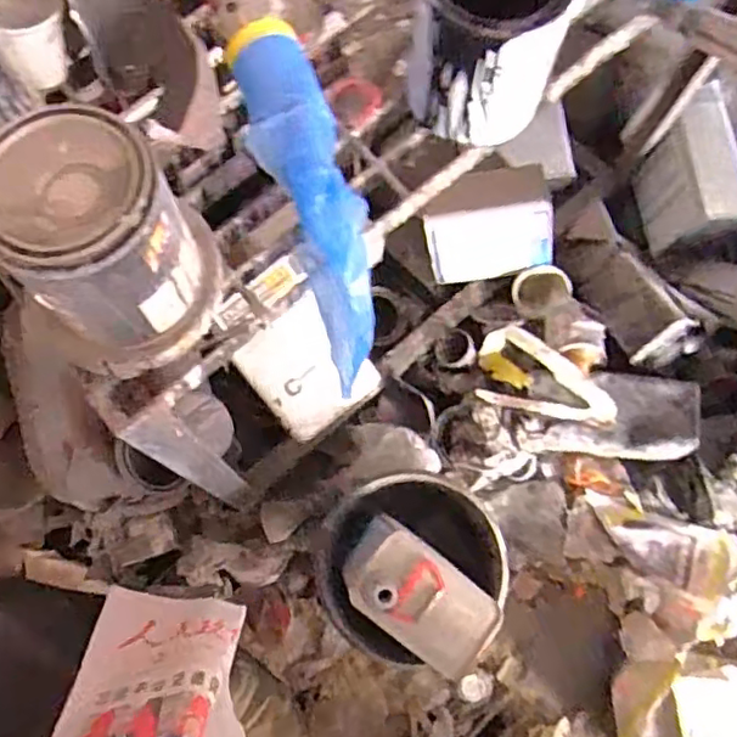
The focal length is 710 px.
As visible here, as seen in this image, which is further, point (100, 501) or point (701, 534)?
point (701, 534)

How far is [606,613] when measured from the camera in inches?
47.97

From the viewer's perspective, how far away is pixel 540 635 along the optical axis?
4.003ft

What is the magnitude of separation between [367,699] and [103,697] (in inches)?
27.81

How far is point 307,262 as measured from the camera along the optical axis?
1.782 ft

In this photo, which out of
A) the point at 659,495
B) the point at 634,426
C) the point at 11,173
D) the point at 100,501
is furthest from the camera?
the point at 659,495

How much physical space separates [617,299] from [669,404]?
0.598ft

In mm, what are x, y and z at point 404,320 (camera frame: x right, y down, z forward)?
(63, -85, 1263)

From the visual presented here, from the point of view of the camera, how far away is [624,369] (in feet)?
3.827

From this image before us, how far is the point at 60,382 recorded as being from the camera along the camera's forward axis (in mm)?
906

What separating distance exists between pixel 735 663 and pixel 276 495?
2.617 ft

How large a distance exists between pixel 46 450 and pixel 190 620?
403 mm

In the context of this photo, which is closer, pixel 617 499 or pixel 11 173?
pixel 11 173

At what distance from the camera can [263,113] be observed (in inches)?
20.81

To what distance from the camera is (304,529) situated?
3.857ft

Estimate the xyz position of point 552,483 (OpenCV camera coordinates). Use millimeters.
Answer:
(311, 194, 1237)

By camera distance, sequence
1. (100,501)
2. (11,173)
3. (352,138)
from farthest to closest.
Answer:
1. (100,501)
2. (352,138)
3. (11,173)

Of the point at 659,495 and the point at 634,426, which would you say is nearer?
the point at 634,426

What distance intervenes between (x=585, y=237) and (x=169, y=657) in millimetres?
982

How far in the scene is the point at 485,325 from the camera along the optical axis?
3.853 feet

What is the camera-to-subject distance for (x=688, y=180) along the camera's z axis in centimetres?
116.6

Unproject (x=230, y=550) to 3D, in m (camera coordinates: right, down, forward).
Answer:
(-0.226, 0.296, 1.168)

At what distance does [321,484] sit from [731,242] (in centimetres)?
77.9
